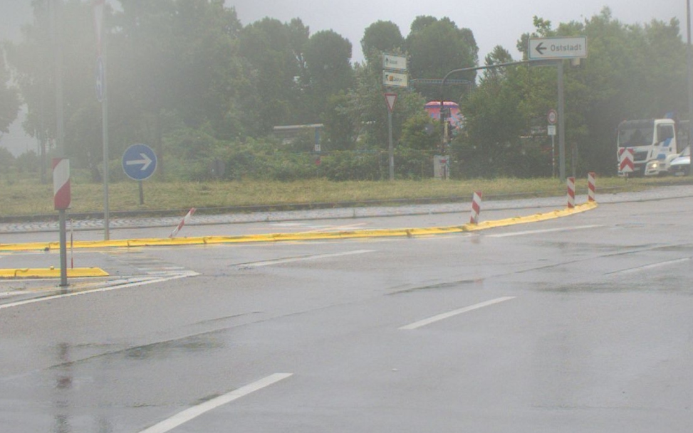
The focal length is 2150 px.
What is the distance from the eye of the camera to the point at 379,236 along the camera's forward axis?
28814 mm

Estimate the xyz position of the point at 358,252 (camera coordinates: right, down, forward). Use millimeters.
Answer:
(147, 424, 25479)

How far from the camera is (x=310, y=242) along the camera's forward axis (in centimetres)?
2797

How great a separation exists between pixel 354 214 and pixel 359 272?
37.4ft

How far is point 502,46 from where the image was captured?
45925 mm

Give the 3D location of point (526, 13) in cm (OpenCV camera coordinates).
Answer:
(381, -429, 4552)

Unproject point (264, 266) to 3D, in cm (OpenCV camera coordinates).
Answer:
(-89, 53, 2332)

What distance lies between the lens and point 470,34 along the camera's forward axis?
45.5 metres

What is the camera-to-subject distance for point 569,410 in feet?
150

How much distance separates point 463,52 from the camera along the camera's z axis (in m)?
46.0

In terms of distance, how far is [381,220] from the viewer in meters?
32.4

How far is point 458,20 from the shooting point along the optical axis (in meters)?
45.6

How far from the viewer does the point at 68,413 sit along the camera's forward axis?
21096 mm
